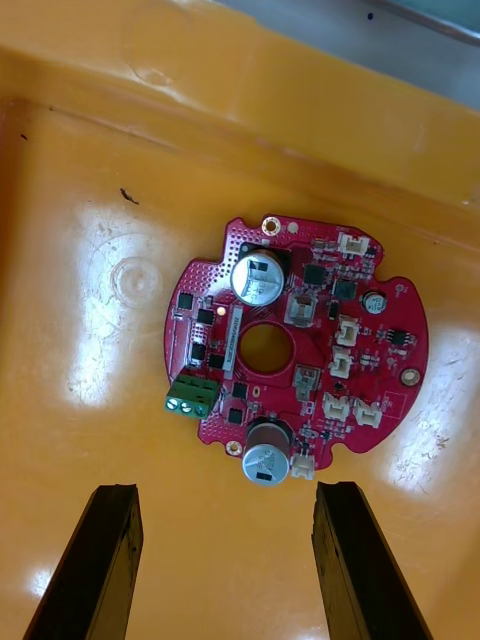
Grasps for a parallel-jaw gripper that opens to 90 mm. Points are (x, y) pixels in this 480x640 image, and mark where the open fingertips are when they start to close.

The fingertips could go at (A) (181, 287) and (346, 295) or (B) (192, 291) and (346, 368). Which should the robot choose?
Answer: A

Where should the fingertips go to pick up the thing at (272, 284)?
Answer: [[205, 272], [321, 274]]

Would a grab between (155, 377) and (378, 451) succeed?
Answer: Yes

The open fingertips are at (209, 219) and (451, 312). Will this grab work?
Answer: No

